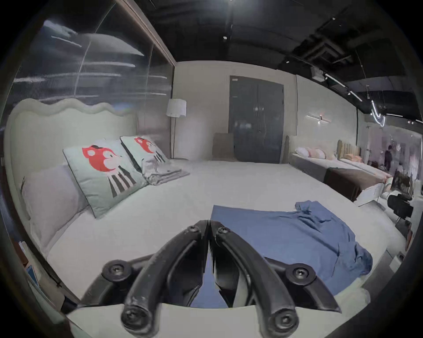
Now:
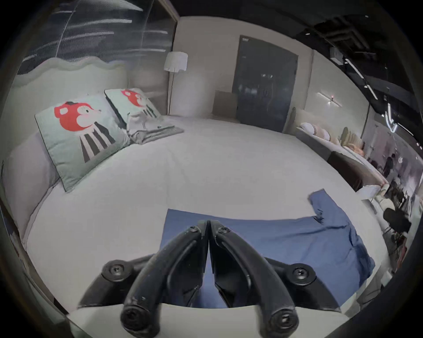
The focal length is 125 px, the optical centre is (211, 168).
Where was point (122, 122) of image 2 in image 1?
[137, 166]
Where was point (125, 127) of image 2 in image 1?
[140, 171]
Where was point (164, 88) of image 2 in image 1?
[167, 133]
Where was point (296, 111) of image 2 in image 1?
[289, 139]
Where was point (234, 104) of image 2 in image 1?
[231, 143]
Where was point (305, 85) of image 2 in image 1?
[294, 112]
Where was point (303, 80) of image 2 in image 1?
[291, 108]
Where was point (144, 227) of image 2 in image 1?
[168, 240]
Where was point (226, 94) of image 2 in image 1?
[223, 134]
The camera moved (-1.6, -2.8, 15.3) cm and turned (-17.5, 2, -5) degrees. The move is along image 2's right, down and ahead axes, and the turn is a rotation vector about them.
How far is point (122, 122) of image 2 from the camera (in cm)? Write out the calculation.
Same point in image 1: (137, 166)
Lens distortion: too large to triangulate
Estimated depth ~ 63.9 cm
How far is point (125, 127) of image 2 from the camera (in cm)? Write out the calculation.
Same point in image 1: (140, 171)
Lens distortion: too large to triangulate
Estimated depth ~ 62.6 cm
